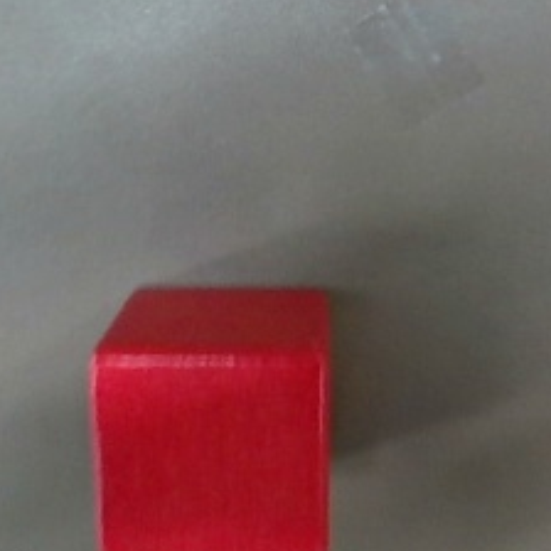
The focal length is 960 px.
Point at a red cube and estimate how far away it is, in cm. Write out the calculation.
Pixel: (210, 424)
Endpoints: (92, 426), (330, 426)
Apparent span = 330 - 92 = 238 px
Real span: about 5.0 cm
Depth = focal length * real span / apparent span = 960 * 5.0 / 238 = 20.2 cm
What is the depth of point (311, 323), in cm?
22.0
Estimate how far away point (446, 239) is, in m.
0.25
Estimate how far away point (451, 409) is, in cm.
25.6
